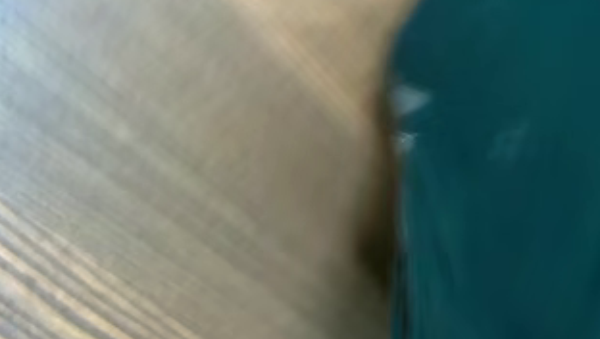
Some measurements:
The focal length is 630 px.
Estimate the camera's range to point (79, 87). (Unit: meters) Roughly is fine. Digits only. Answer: 0.25
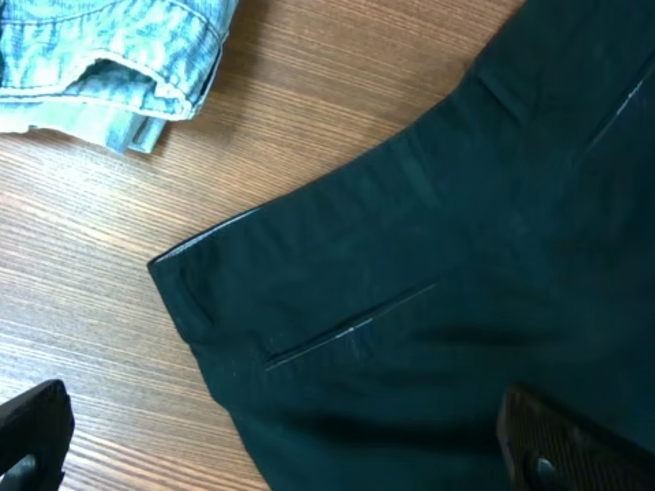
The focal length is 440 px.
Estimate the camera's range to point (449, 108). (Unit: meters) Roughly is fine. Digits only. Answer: 0.29
